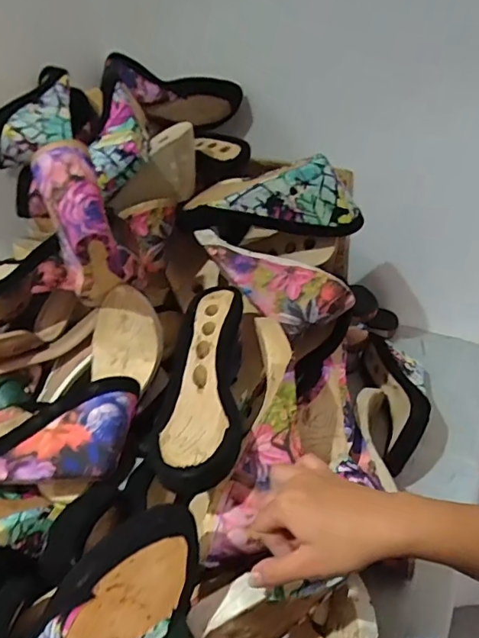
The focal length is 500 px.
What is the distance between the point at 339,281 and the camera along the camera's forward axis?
0.54 meters

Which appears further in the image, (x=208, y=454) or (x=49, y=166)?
(x=49, y=166)

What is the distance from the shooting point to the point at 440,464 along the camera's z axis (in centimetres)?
62.3

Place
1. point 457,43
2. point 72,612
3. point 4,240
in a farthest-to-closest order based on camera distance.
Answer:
point 4,240, point 72,612, point 457,43

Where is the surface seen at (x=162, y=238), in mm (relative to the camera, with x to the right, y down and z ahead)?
(-96, -101, 626)

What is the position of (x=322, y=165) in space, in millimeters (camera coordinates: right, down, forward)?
(92, -170, 558)

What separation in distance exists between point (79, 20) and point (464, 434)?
885mm

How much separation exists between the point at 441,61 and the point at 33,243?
56.4 centimetres

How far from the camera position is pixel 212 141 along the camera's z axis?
0.71m

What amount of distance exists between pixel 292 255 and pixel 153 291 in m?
0.22

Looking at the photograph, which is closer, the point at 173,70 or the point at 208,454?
the point at 208,454

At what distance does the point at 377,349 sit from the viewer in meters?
0.74

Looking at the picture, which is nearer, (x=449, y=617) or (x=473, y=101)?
(x=473, y=101)

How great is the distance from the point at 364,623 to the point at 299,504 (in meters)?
0.15

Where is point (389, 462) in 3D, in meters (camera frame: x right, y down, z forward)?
(0.173, 0.165, 0.585)

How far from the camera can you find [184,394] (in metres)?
0.49

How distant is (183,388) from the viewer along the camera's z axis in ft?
1.63

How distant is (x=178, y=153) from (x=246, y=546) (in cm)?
46.1

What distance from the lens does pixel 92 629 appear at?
0.34 m

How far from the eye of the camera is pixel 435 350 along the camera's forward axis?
791mm

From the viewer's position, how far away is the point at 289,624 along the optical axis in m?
0.43

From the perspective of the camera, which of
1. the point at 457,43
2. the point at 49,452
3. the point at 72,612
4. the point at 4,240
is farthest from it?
the point at 4,240
